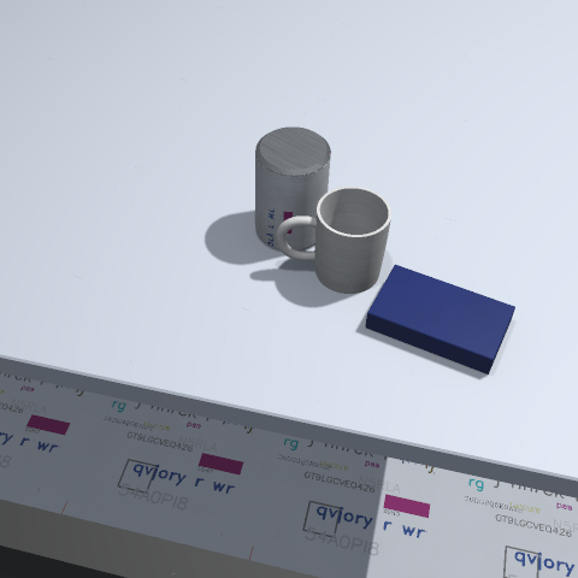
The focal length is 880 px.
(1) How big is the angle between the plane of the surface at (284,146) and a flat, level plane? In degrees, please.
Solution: 0°.
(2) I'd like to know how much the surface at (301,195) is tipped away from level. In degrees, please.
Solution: 90°.
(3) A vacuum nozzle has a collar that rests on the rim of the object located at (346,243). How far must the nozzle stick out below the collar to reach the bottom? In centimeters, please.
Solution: 8 centimeters.
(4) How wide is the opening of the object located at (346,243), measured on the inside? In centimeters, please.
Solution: 7 centimeters.
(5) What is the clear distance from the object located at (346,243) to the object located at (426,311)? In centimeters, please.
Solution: 1 centimeter.
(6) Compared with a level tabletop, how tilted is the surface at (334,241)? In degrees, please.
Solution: 89°.
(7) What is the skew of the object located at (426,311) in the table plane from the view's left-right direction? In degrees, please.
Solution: 26°.
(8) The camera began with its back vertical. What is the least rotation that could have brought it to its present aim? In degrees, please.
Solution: 48°.
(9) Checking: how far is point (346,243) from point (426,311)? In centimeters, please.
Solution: 10 centimeters.
